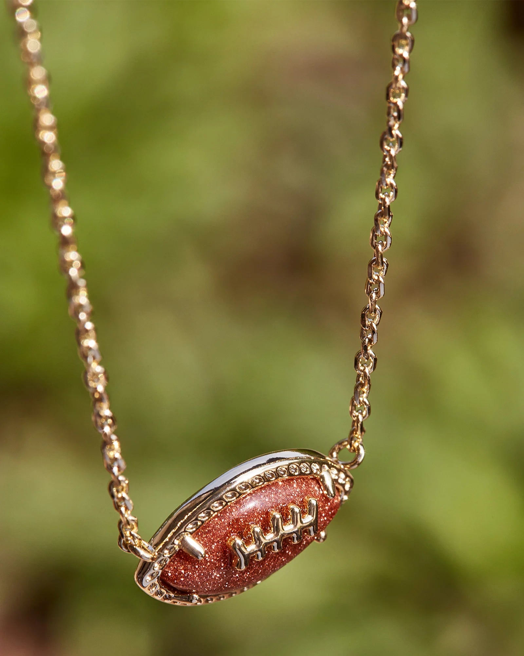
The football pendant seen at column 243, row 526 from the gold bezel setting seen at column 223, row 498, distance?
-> 0.2cm
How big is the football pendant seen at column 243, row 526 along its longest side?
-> 1.5cm
